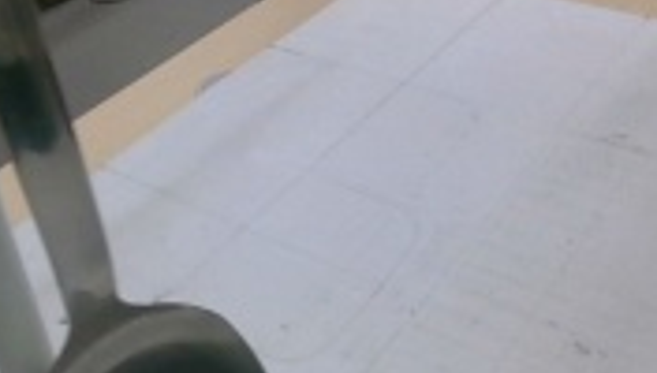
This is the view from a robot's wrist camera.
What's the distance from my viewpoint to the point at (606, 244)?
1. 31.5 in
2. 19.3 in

2. 19.3 in

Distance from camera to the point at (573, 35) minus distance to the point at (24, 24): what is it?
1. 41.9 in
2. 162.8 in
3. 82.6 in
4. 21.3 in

4. 21.3 in

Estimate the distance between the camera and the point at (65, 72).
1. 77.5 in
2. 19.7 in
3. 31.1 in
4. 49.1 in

1. 77.5 in

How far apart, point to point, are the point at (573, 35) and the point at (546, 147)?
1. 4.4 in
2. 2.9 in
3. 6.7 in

3. 6.7 in

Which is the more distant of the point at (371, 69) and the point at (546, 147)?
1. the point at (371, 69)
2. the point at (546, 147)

1. the point at (371, 69)

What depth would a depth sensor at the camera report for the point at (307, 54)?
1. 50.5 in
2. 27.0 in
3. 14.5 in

2. 27.0 in

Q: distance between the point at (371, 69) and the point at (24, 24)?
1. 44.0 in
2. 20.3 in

2. 20.3 in

